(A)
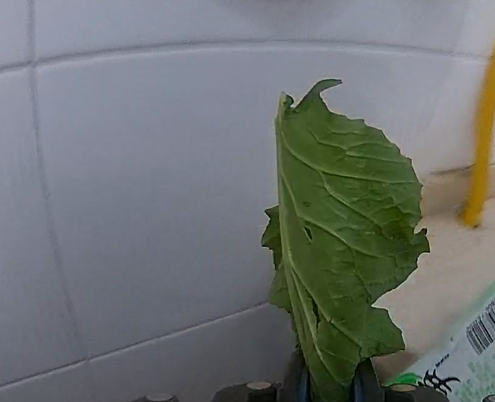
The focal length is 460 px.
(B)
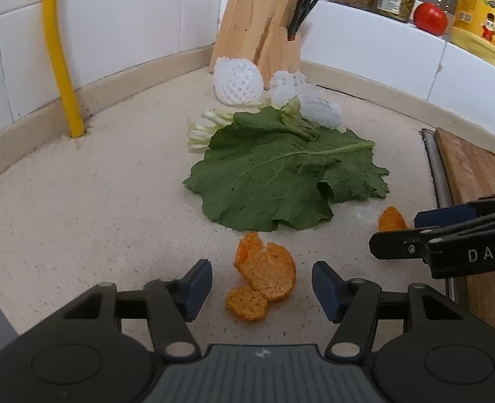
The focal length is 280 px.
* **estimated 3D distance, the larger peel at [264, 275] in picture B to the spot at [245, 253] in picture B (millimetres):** 16
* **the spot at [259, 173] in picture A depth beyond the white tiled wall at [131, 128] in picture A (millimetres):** 69
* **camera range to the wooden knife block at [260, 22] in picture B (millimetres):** 372
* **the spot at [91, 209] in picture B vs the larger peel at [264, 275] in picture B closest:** larger peel at [264, 275] in picture B
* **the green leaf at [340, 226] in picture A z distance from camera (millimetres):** 119
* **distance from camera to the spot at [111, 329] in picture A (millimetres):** 353
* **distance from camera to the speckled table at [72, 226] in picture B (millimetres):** 187
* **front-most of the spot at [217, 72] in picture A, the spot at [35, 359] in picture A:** spot at [217, 72] in picture A
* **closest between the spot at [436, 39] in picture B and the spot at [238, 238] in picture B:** spot at [238, 238] in picture B
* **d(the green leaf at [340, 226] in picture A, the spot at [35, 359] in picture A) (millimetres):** 312
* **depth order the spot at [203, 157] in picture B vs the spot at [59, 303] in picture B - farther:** spot at [203, 157] in picture B
